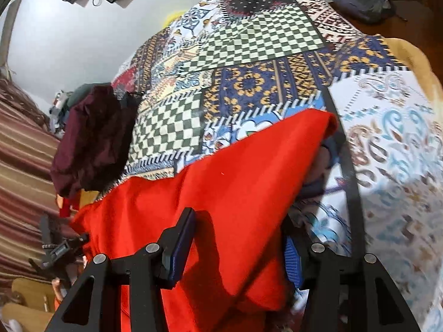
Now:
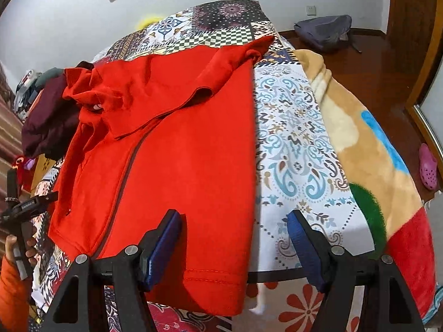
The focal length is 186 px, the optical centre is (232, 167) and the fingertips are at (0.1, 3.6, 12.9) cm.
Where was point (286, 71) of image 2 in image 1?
[403, 89]
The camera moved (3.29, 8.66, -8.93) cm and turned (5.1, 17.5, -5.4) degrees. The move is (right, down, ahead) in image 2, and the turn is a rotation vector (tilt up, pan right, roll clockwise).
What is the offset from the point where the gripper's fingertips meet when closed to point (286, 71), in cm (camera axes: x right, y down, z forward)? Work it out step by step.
In image 1: (403, 89)
Lens distortion: large, but it mostly cancels out here
Corrected for the turn = (403, 89) rotated by (-5.1, -17.5, 5.4) degrees = (321, 131)
Disparity in y = 131 - 71 = 60 px
Pixels from centre = 131 - 167 = -36 px
Depth = (focal length · move down - pixels from centre · move ahead) / disparity = (186 · 8.66 - (-36) · (-8.93)) / 60 = (1610.76 - 321.48) / 60 = 1289.28 / 60 = 21.5 cm
Right of the camera ≈ 7.2 cm
Down from the camera ≈ -12.8 cm
Offset = (right, down, depth) - fingertips = (7.2, -12.8, 21.5) - (0.1, 3.6, 12.9) = (7.1, -16.4, 8.6) cm
Is that point where the fingertips would close? no
